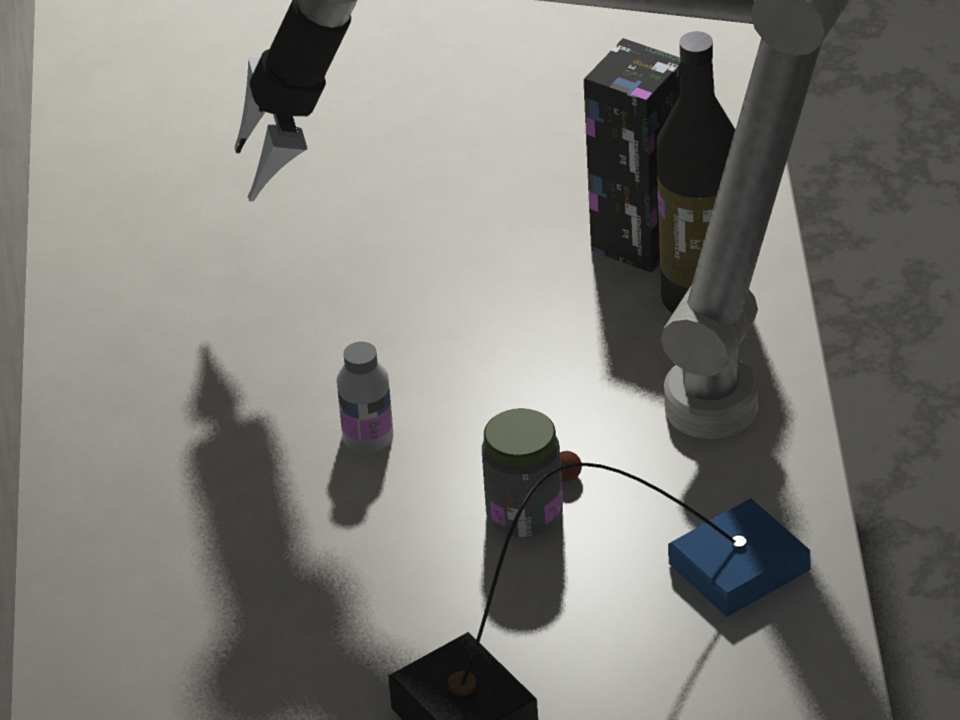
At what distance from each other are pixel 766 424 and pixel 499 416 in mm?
274

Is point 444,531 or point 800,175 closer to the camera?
point 444,531

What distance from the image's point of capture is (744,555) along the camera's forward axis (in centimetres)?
350.6

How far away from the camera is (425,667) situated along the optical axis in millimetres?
3404

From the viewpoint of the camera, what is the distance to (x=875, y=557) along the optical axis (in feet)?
14.864

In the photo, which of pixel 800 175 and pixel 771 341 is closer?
pixel 771 341

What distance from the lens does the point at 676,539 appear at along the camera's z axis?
3.525 metres

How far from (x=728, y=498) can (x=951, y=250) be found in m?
1.385

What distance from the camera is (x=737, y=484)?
11.858 ft

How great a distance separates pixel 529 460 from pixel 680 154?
340mm

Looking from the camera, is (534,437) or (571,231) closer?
(534,437)

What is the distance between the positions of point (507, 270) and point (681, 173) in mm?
256

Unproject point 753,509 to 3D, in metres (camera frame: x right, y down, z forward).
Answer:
(0.241, 0.132, 3.548)

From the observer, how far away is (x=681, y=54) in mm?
3610

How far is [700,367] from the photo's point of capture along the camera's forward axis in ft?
11.837

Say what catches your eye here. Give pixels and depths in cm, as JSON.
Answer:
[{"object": "bottle", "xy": [364, 400], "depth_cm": 362.7}, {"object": "jar", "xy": [517, 468], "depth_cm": 352.0}]

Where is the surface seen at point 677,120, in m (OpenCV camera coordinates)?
(0.179, -0.217, 3.653)

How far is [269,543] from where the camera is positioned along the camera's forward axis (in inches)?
141.32
